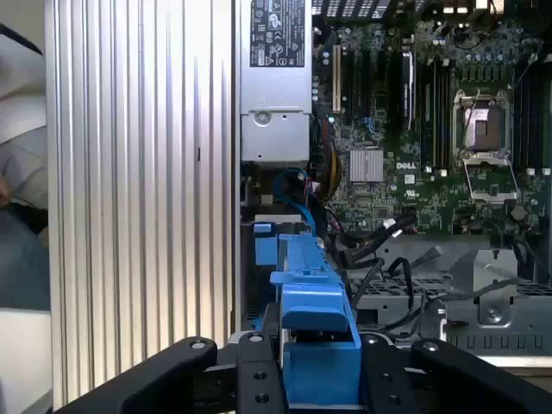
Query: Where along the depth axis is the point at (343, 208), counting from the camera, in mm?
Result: 458 mm
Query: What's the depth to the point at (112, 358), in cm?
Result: 49 cm
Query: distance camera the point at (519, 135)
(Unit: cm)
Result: 44 cm
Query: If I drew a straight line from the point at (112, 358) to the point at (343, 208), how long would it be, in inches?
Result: 16 in
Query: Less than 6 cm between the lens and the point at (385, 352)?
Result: no
